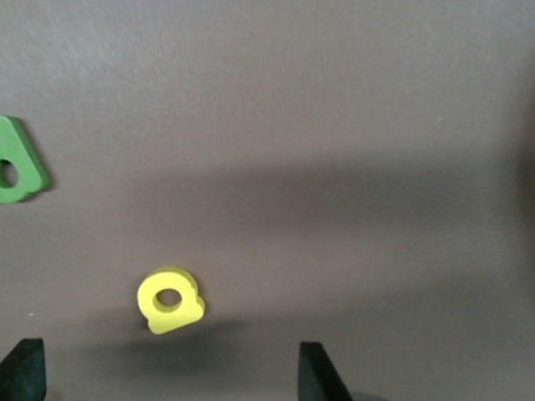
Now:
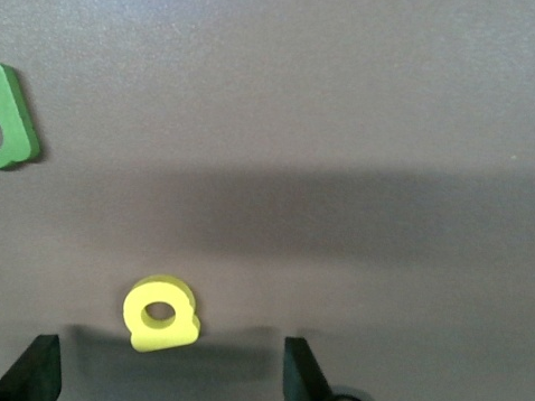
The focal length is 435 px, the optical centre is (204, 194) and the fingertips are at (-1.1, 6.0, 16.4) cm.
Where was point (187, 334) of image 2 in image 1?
[193, 313]
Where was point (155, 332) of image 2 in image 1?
[166, 315]
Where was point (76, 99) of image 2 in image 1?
[71, 133]
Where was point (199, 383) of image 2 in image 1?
[211, 355]
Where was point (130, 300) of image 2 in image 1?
[142, 290]
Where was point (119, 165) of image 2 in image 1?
[115, 181]
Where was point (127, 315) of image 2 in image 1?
[141, 303]
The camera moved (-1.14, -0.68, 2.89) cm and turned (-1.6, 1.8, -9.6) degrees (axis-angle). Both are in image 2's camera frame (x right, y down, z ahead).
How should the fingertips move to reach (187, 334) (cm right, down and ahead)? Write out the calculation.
Match in image 1: (193, 313)
Lens distortion: small
Corrected for the turn = (193, 313) rotated by (1.6, -1.8, 9.6) degrees = (161, 296)
Parallax in y = 296 - 334 = -38 px
Pixels from centre = 296 - 194 = 102 px
Depth = (focal length * move down - pixels from centre * move ahead) / parallax = (435 * (-0.68) - 102 * 2.89) / (-38) = (-295.8 - 294.78) / (-38) = -590.58 / (-38) = 15.5 cm
Right of the camera = (x - centre x) * depth / focal length = (187 - 204) * 15.5 / 435 = -0.6 cm
Down from the camera = (y - centre y) * depth / focal length = (334 - 194) * 15.5 / 435 = 5.0 cm
Offset = (right, down, depth) - fingertips = (-0.6, 5.0, 15.5) - (-1.1, 6.0, 16.4) = (0.5, -1.0, -0.9) cm
Is that point where the fingertips would close? maybe
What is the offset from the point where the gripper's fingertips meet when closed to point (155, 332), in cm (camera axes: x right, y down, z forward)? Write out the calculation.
Match in image 1: (166, 315)
Lens distortion: small
Corrected for the turn = (166, 315) rotated by (1.6, -1.8, 9.6) degrees = (134, 293)
Parallax in y = 293 - 332 = -39 px
Pixels from centre = 293 - 194 = 99 px
Depth = (focal length * move down - pixels from centre * move ahead) / parallax = (435 * (-0.68) - 99 * 2.89) / (-39) = (-295.8 - 286.11) / (-39) = -581.91 / (-39) = 14.9 cm
Right of the camera = (x - centre x) * depth / focal length = (155 - 204) * 14.9 / 435 = -1.7 cm
Down from the camera = (y - centre y) * depth / focal length = (332 - 194) * 14.9 / 435 = 4.7 cm
Offset = (right, down, depth) - fingertips = (-1.7, 4.7, 14.9) - (-1.1, 6.0, 16.4) = (-0.6, -1.3, -1.5) cm
Is that point where the fingertips would close? maybe
